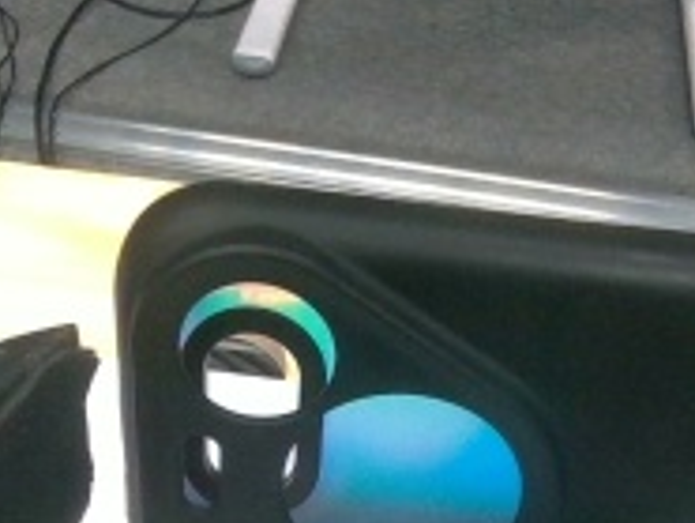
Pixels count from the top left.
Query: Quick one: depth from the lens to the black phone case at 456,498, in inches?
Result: 3.4 in or so.
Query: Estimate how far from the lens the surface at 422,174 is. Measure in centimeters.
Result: I'd estimate 122.9 cm.
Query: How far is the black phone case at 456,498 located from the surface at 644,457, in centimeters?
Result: About 2.0 cm apart.
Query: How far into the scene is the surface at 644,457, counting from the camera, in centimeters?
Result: Estimated at 8.2 cm.
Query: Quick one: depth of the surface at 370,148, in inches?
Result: The camera is 49.9 in from the surface at 370,148.
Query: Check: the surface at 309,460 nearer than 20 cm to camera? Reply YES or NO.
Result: YES
